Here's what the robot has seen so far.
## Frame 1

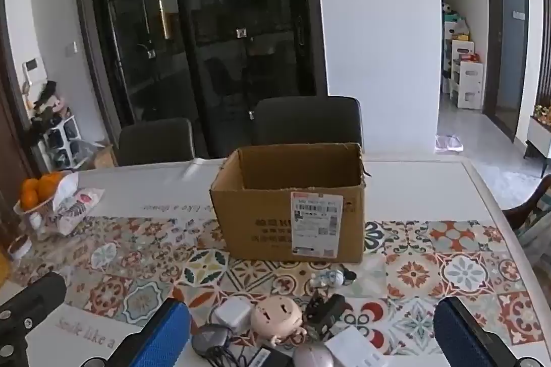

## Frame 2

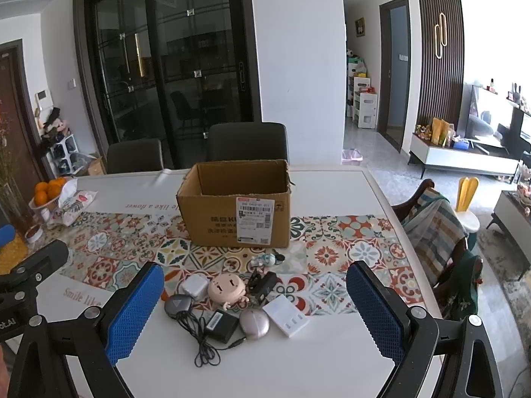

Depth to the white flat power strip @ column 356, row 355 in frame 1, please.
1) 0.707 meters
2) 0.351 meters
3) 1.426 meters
2)
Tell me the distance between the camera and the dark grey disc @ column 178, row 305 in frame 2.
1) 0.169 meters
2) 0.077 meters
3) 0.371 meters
3)
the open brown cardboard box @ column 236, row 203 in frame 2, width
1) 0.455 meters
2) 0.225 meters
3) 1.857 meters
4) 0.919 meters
2)
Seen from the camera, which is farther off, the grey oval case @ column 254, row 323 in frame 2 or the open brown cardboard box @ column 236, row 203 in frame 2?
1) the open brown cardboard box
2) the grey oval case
1)
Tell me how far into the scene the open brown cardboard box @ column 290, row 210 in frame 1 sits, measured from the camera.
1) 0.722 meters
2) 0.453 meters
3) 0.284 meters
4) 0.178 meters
2)
